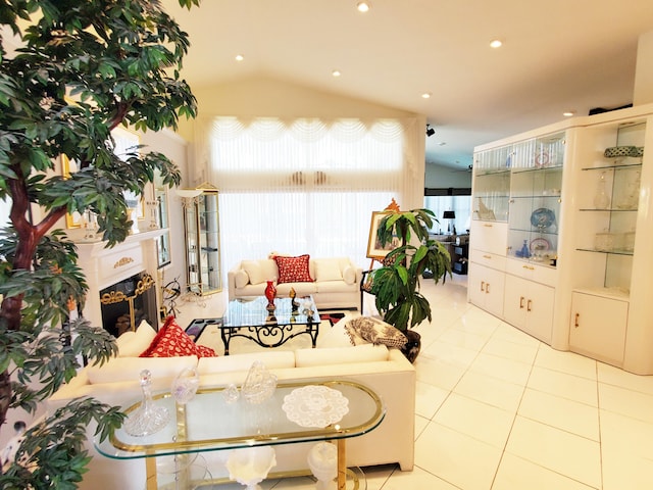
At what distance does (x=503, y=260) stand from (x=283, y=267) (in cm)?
301

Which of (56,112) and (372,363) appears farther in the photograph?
(372,363)

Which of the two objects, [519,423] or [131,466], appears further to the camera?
[519,423]

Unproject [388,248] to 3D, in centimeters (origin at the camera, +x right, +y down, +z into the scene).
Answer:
(87, 5, 475)

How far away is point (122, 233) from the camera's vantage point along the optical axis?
1076mm

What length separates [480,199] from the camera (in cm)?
500

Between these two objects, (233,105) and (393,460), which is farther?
(233,105)

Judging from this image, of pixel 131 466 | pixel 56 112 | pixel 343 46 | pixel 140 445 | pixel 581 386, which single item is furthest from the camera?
pixel 343 46

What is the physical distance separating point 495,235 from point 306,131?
138 inches

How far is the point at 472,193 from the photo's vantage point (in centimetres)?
512

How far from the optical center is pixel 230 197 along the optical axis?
5977 mm

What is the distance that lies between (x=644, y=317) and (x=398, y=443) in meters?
2.66

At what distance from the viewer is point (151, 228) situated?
4020mm

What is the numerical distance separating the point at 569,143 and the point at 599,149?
30cm

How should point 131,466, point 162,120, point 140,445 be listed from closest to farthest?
point 162,120
point 140,445
point 131,466

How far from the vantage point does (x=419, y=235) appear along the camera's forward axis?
2.98m

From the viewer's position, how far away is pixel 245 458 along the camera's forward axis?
61.8 inches

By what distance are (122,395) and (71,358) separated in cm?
76

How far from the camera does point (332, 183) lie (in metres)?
6.07

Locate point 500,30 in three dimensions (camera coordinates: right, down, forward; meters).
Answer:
(1.58, -1.95, 3.06)

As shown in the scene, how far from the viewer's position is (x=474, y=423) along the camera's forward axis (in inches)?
92.8

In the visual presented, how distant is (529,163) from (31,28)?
458 cm

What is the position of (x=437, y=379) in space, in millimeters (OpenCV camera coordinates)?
(973, 1179, 2951)
